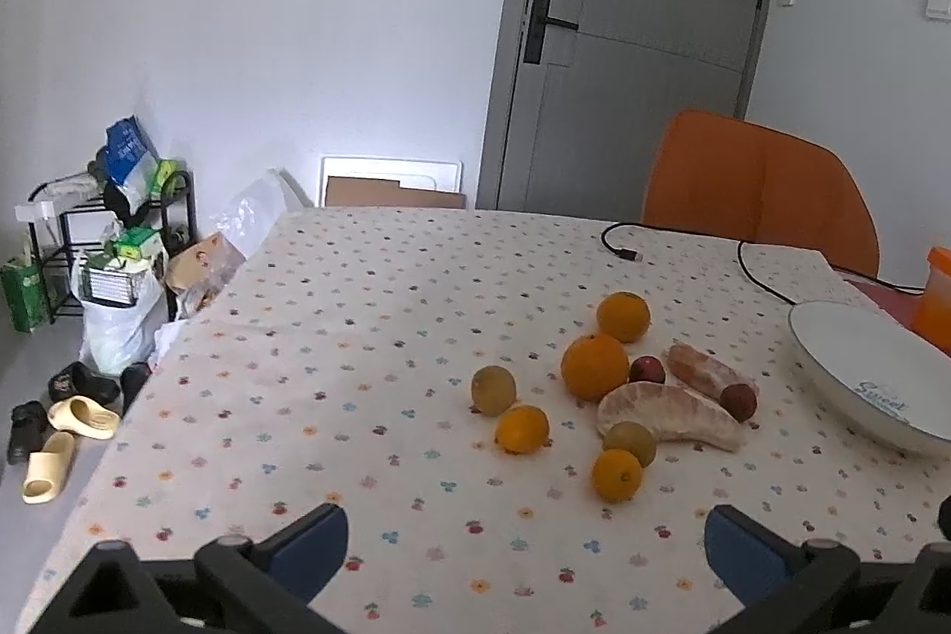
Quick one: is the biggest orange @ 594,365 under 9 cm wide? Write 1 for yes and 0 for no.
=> 1
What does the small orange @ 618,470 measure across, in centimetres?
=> About 2.5 cm.
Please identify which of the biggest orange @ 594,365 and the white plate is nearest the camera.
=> The biggest orange.
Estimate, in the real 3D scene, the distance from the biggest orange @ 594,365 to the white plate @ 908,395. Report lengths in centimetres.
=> About 30.4 cm.
